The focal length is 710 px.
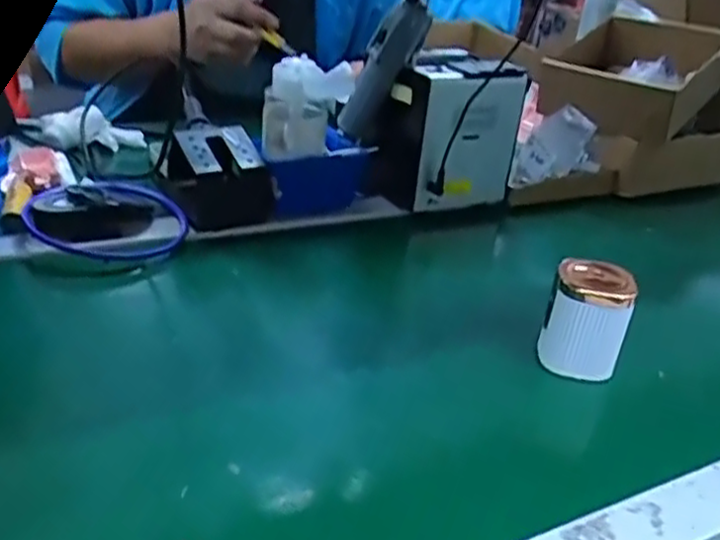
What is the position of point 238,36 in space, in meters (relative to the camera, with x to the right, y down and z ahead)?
(-0.160, -0.309, 0.936)

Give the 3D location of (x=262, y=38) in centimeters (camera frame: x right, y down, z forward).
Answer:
(-13.0, -30.8, 94.2)

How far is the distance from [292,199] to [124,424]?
0.27 m

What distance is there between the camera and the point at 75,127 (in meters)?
0.79

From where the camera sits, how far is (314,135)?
2.257 ft

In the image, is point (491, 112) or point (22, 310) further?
point (491, 112)

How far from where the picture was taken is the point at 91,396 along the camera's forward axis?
26.49 inches

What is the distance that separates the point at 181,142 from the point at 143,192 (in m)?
0.07

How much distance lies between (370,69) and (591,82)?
32.1 cm

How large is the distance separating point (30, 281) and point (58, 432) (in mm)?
152

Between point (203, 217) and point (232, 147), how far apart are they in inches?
2.78

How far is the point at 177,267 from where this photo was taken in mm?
639

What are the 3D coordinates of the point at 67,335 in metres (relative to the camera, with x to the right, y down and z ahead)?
(-0.270, 0.061, 0.655)

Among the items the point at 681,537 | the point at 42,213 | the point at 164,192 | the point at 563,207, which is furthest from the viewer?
the point at 563,207

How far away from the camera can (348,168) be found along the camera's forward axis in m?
0.70

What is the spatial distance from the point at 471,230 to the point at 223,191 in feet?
0.90

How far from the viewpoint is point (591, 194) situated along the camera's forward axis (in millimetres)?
844

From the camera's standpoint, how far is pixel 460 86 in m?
0.67

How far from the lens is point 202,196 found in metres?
0.65

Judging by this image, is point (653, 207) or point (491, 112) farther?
point (653, 207)

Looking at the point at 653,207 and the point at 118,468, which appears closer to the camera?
the point at 118,468

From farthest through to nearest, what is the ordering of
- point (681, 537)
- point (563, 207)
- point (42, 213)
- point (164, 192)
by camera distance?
point (563, 207)
point (164, 192)
point (42, 213)
point (681, 537)

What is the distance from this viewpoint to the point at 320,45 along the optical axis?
1.15 m
